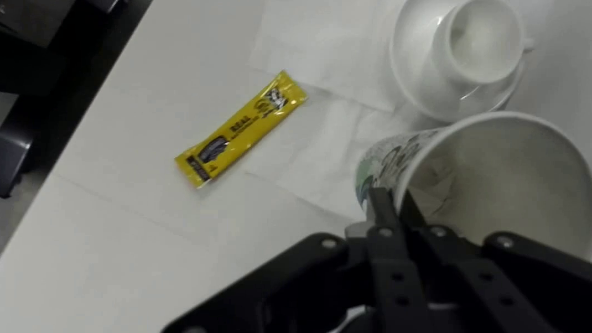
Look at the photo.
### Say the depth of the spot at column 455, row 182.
23.6 cm

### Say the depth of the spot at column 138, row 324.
32.3 cm

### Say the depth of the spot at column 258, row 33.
30.6 cm

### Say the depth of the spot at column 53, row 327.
31.2 cm

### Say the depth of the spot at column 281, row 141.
32.2 cm

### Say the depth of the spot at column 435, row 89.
31.6 cm

